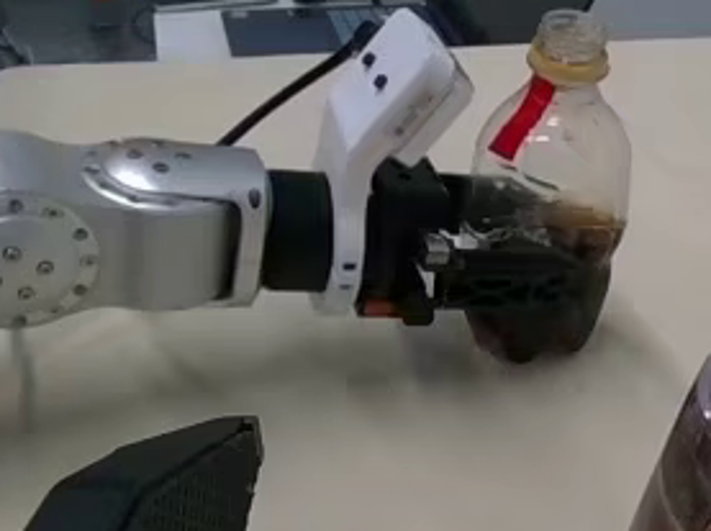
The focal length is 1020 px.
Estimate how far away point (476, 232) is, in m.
0.411
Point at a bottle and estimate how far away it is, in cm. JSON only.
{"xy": [553, 152], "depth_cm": 39.4}
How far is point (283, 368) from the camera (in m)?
0.445
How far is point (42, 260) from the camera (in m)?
0.334
